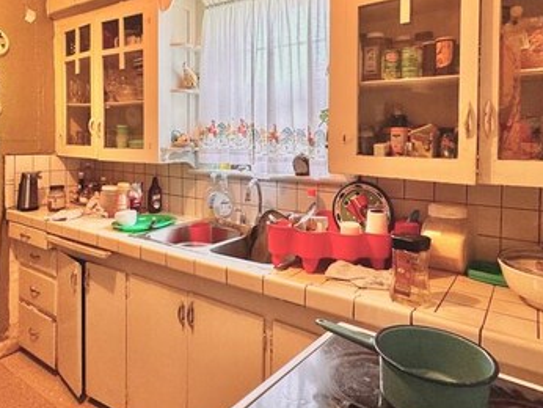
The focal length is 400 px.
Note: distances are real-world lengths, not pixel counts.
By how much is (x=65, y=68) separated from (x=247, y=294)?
1.91 m

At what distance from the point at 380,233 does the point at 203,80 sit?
4.28 ft

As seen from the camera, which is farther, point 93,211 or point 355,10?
point 93,211

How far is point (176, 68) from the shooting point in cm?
199

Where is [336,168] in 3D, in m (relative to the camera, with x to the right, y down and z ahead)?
(0.22, -0.14, 1.42)

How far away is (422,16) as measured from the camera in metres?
1.27

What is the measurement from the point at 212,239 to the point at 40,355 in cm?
119

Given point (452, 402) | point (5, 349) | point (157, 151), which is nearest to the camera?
point (452, 402)

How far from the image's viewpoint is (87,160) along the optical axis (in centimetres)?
261

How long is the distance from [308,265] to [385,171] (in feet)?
1.31

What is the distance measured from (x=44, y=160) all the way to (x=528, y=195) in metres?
2.50

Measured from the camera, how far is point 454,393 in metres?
0.66

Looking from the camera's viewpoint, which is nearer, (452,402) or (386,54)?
(452,402)

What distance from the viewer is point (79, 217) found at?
2.08 metres

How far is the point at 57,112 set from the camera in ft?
7.89

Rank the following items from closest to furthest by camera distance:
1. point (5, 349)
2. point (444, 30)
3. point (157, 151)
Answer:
point (444, 30)
point (157, 151)
point (5, 349)

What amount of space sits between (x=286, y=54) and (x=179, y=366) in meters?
1.45

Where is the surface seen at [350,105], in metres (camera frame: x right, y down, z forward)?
(0.27, -0.35, 1.36)

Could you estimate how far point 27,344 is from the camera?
233 cm

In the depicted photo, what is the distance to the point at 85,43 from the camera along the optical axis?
2168 mm

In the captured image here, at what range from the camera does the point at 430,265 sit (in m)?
1.43

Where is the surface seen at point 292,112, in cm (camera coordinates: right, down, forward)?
(9, -46, 190)

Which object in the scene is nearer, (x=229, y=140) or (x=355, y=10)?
(x=355, y=10)
